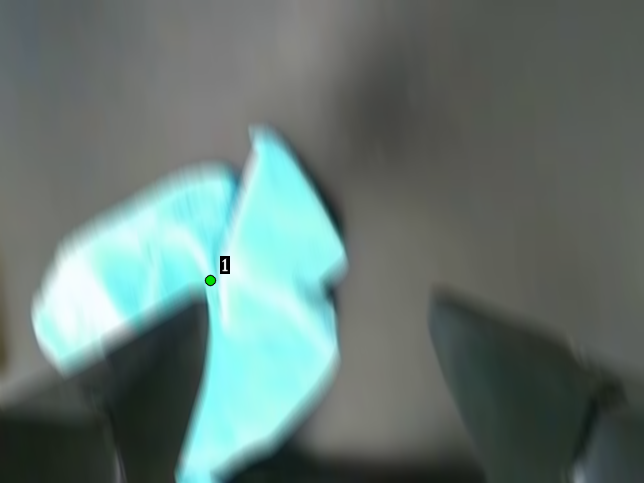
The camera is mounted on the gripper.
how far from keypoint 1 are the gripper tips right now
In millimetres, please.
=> It's 138 mm.
